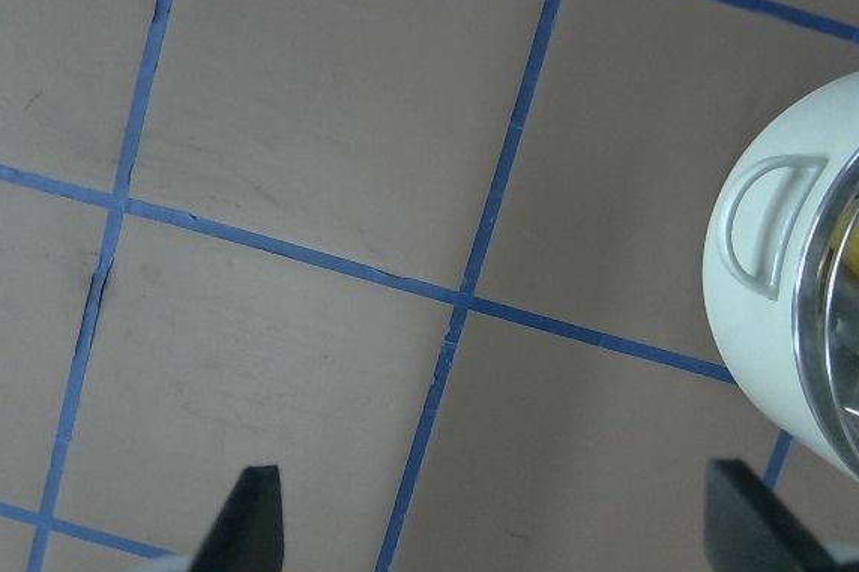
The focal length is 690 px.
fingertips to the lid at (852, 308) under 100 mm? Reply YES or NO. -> NO
